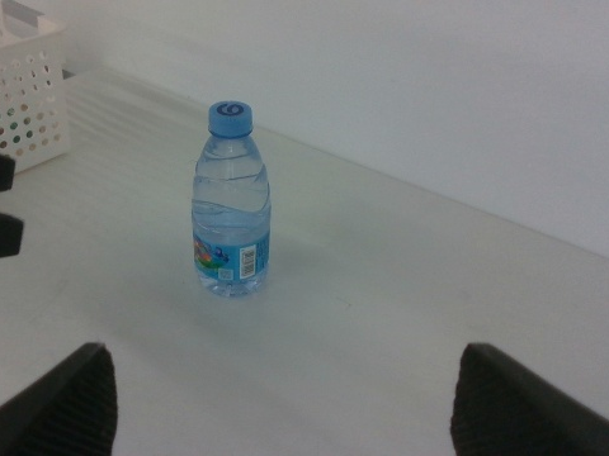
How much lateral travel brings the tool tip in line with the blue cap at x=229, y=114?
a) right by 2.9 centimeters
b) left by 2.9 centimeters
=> b) left by 2.9 centimeters
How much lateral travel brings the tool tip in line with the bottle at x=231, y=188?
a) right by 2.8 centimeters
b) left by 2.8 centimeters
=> b) left by 2.8 centimeters
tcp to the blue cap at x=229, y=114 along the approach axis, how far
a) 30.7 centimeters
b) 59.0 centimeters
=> a) 30.7 centimeters
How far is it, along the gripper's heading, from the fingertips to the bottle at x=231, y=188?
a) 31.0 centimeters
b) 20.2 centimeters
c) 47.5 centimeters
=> a) 31.0 centimeters
